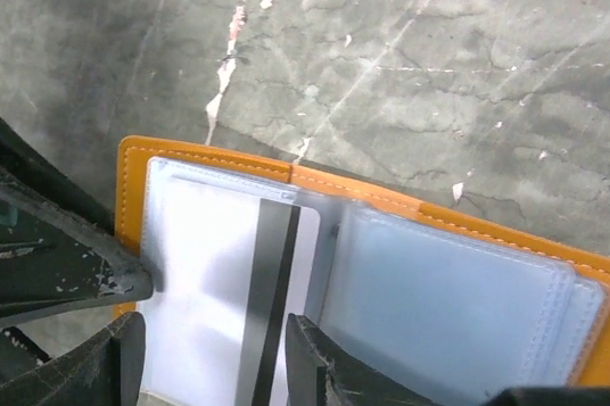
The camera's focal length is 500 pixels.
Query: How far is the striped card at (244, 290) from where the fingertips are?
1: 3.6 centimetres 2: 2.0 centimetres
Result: 2
